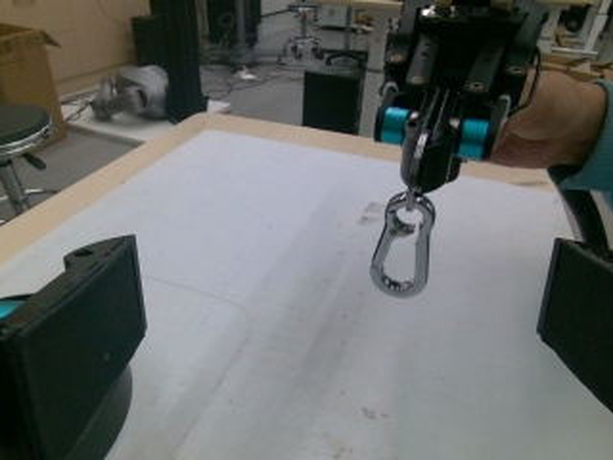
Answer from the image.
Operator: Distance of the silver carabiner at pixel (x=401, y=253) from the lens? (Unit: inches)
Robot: Its depth is about 16.1 inches.
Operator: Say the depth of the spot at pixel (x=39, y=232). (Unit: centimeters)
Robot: 43.1 centimeters, roughly.
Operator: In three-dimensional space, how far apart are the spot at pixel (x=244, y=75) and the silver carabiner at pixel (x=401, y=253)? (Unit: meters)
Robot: Roughly 3.189 meters in a straight line.
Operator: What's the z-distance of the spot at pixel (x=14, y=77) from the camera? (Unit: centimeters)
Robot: The depth is 176.3 centimeters.
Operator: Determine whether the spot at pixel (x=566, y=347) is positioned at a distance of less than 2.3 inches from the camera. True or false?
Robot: False.
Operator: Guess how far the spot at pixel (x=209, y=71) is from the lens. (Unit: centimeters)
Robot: About 334.1 centimeters from the camera.
